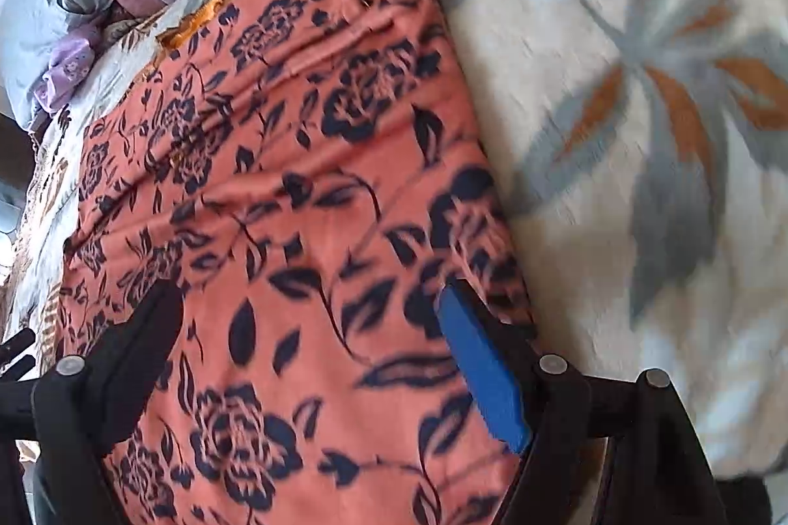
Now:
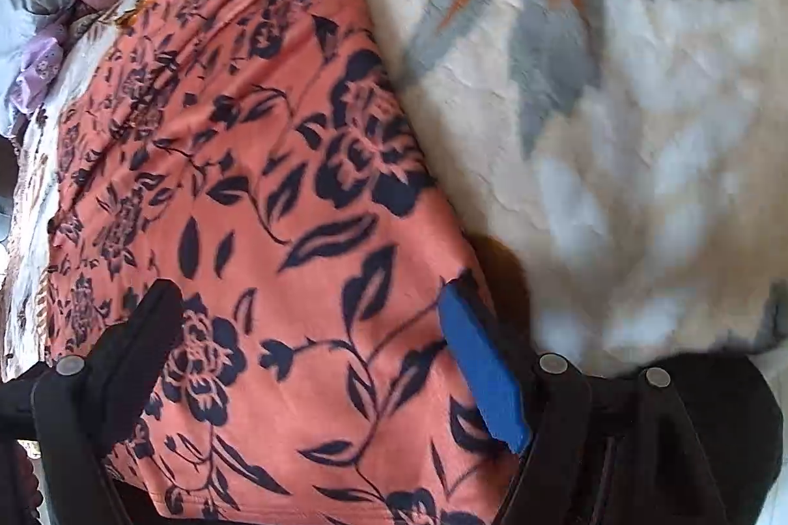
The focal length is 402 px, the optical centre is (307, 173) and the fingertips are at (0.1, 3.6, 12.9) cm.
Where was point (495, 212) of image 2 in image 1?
[592, 368]
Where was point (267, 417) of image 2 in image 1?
[318, 515]
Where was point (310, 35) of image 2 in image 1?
[406, 126]
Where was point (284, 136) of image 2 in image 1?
[369, 239]
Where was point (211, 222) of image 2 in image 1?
[272, 312]
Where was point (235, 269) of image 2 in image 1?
[299, 372]
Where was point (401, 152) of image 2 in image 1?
[511, 300]
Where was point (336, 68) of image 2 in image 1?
[440, 177]
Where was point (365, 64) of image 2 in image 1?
[476, 183]
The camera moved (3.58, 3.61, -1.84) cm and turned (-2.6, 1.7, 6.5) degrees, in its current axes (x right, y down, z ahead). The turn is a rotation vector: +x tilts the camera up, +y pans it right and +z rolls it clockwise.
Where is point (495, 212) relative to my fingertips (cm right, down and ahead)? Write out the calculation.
Match in image 1: (592, 368)
Lens distortion: too large to triangulate
Estimated depth: about 11.8 cm
Right of the camera: about 6.0 cm
Down from the camera: about 1.2 cm
Offset = (right, down, depth) - fingertips = (6.0, 1.2, 11.8) - (0.1, 3.6, 12.9) = (5.9, -2.4, -1.1) cm
If I closed now, would that point be between the fingertips? no
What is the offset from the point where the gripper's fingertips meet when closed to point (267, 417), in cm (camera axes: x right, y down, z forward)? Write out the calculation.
Match in image 1: (318, 515)
Lens distortion: too large to triangulate
Estimated depth: about 15.4 cm
Right of the camera: about -1.8 cm
Down from the camera: about 10.9 cm
Offset = (right, down, depth) - fingertips = (-1.8, 10.9, 15.4) - (0.1, 3.6, 12.9) = (-1.9, 7.3, 2.5) cm
If I closed now, would that point be between the fingertips? no
